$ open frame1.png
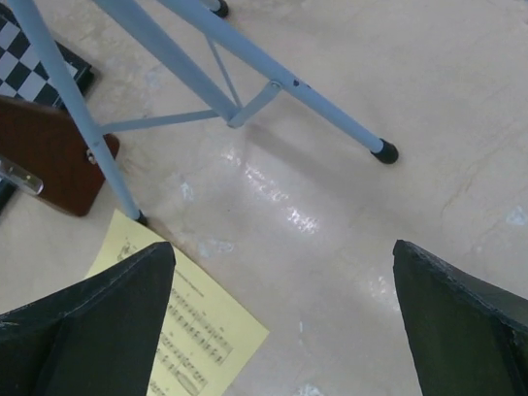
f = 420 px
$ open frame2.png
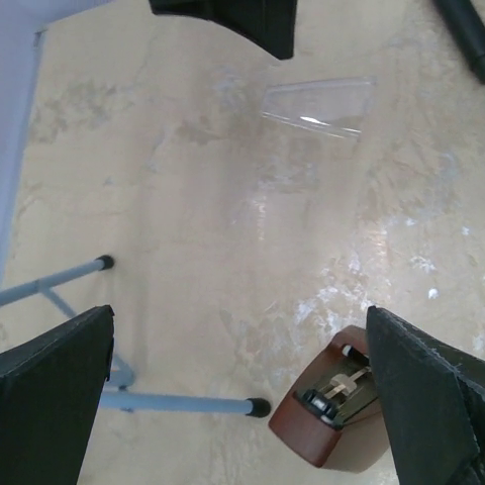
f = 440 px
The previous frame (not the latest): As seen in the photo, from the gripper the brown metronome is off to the left.
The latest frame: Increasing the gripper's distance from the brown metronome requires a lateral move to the left.
